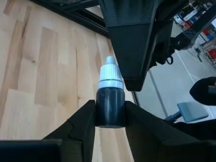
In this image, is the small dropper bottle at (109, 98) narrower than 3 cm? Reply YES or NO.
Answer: YES.
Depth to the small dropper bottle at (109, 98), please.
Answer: About 0.098 m.
